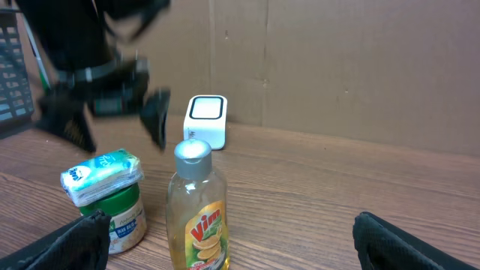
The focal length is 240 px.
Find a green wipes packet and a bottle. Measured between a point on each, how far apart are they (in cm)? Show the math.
Green wipes packet: pixel (106, 173), depth ≈ 25.5 cm
Bottle: pixel (197, 229), depth ≈ 22.1 cm
Gap in the image plane ≈ 11.2 cm
Depth gap = 25.5 - 22.1 = 3.4 cm
Distance = sqrt(gap in the image plane^2 + depth gap^2) = sqrt(11.2^2 + 3.4^2) = 11.7 cm
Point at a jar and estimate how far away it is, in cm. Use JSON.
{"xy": [121, 205], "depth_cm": 26.9}
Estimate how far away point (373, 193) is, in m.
0.40
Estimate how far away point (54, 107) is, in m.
0.26
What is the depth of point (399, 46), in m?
0.48
